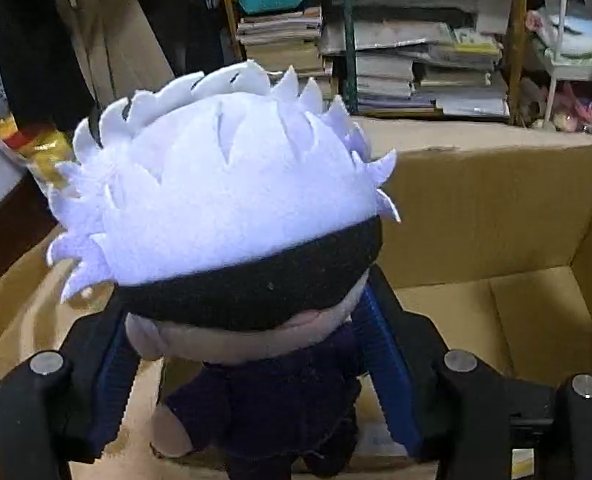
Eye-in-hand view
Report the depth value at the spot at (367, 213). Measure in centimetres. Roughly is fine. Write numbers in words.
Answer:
nine centimetres
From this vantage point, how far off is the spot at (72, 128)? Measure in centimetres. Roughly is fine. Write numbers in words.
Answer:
ninety centimetres
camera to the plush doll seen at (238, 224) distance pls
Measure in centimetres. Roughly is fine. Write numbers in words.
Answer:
eight centimetres
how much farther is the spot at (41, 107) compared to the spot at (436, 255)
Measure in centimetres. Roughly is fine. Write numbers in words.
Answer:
fifty-six centimetres
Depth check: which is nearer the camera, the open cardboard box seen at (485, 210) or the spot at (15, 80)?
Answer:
the open cardboard box seen at (485, 210)
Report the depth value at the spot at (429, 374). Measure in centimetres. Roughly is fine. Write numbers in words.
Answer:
eight centimetres
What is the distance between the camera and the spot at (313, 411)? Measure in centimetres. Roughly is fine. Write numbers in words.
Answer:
ten centimetres
